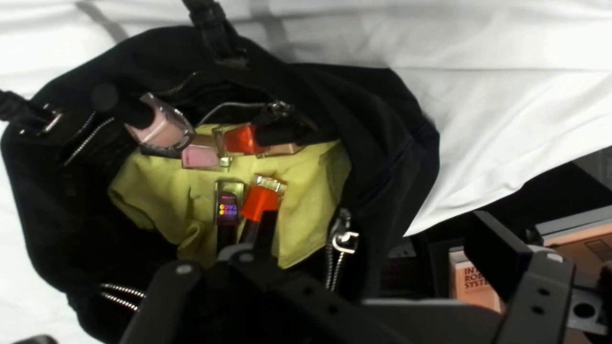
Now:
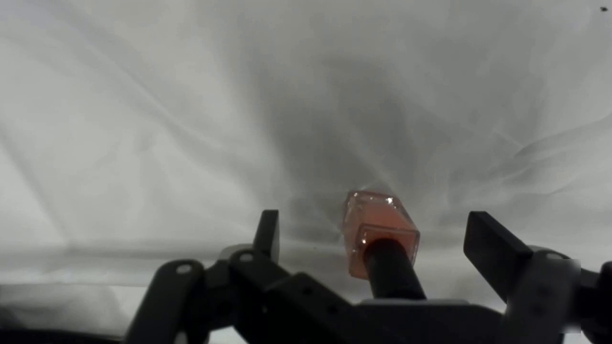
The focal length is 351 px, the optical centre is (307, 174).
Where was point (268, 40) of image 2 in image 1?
out of view
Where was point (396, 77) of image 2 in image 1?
out of view
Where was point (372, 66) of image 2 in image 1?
out of view
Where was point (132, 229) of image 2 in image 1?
out of view
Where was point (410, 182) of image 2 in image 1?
out of view
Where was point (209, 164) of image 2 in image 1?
out of view
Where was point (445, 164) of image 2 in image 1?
out of view
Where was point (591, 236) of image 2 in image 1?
out of view
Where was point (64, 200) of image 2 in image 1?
out of view
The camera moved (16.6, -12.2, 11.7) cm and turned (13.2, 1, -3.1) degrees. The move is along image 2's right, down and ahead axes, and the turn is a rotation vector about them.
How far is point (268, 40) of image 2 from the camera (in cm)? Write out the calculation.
In image 1: out of view, so can't triangulate
Depth by eye ≈ 16.6 cm
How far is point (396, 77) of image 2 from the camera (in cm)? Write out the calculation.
In image 1: out of view, so can't triangulate
Depth by eye ≈ 16.9 cm
